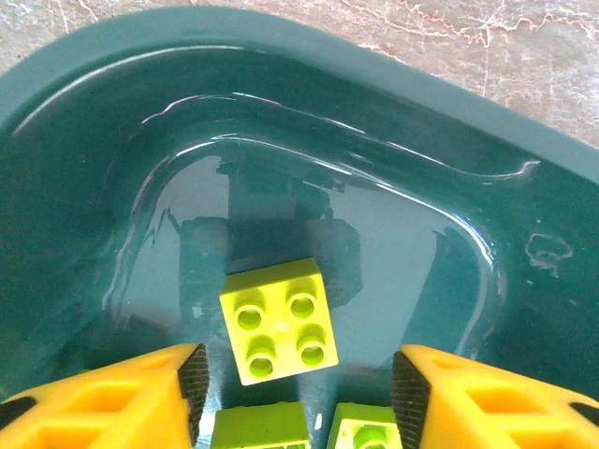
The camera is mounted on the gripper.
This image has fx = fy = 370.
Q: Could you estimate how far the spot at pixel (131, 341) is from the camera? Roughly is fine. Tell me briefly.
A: 129 mm.
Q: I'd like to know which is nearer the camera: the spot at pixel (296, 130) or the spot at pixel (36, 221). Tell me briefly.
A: The spot at pixel (36, 221), I think.
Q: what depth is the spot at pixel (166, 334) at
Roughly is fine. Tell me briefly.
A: Roughly 130 mm.
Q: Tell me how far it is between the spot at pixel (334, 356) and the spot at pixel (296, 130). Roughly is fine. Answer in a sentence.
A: The distance is about 72 mm.
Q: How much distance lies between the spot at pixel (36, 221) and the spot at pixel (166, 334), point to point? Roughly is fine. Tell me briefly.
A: Looks like 66 mm.
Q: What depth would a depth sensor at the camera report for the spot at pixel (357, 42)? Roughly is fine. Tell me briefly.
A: About 120 mm from the camera.
